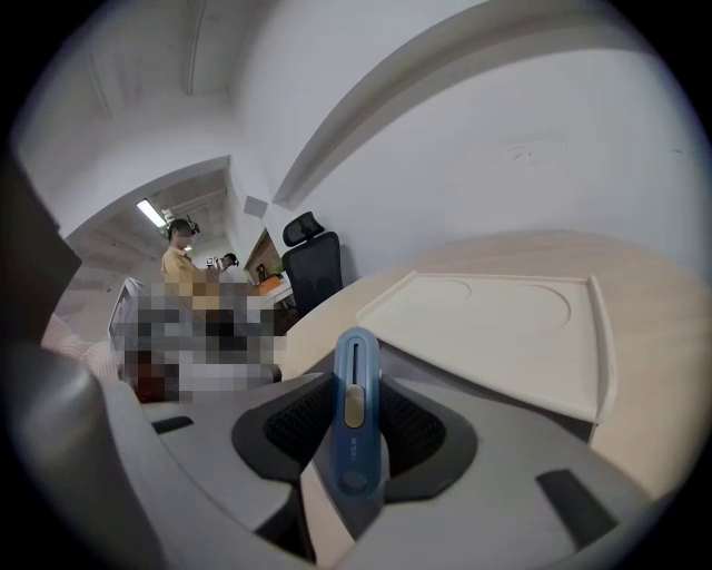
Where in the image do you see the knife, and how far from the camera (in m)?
(356,423), 0.089 m

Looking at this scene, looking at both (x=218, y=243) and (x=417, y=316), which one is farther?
(x=218, y=243)

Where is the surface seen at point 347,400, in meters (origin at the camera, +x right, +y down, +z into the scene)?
(-0.007, 0.074, 0.096)

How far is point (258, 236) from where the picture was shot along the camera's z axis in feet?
7.449

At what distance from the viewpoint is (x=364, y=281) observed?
0.653m

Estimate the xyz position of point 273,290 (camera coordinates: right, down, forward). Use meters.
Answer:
(-0.706, 0.038, 1.316)

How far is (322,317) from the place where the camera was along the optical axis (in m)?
0.488

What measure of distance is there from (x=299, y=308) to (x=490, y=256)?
3.861ft

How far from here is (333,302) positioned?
0.569 meters

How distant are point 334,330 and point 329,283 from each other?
2.403 feet

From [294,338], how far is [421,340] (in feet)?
1.256

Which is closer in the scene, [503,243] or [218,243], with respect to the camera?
[503,243]

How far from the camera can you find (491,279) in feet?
0.587

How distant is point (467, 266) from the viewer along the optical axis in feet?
1.361

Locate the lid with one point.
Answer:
[501, 323]

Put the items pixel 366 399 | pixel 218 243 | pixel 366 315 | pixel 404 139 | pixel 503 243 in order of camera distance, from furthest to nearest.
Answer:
pixel 218 243
pixel 404 139
pixel 503 243
pixel 366 315
pixel 366 399

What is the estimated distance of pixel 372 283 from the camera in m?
0.587

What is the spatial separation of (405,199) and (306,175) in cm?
76.4

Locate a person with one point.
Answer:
[178, 267]

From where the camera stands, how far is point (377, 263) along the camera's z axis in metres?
1.035
